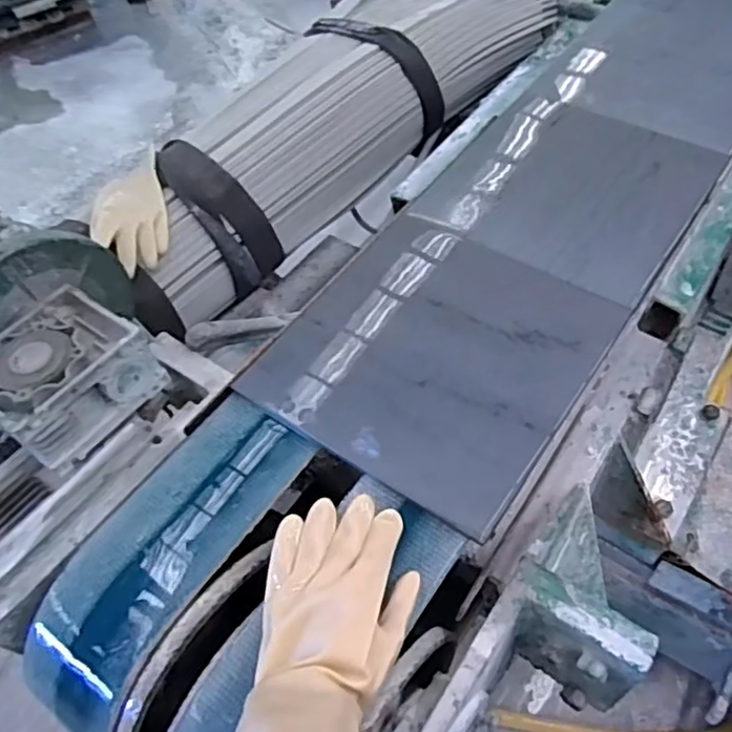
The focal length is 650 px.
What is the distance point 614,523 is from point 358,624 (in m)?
0.526

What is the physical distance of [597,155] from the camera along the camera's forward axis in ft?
2.618

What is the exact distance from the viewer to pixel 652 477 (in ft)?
2.939

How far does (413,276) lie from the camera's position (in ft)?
2.316

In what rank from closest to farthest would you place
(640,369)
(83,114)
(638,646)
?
(638,646) → (640,369) → (83,114)

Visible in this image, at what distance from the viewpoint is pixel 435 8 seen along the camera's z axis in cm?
103.1

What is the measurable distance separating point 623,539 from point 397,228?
1.809ft

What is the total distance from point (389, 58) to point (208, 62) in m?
1.338

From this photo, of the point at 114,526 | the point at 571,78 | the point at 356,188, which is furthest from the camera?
the point at 356,188

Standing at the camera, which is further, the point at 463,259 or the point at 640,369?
the point at 640,369

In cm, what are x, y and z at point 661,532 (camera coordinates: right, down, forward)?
(39.9, 22.5, 83.8)

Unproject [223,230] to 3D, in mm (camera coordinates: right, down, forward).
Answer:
(-194, -188, 929)

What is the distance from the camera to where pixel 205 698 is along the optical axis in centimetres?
52.7

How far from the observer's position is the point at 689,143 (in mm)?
782

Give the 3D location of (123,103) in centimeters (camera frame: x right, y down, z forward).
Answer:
(-72.0, -79.0, 204.7)

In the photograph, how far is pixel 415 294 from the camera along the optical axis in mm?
694

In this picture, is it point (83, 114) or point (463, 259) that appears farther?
point (83, 114)

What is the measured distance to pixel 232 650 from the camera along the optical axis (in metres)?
0.538

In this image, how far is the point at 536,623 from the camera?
1.961ft

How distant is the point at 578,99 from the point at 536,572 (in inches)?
24.92

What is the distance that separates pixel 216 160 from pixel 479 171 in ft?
1.272

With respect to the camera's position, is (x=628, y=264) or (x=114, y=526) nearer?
(x=114, y=526)

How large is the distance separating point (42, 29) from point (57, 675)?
7.269 feet
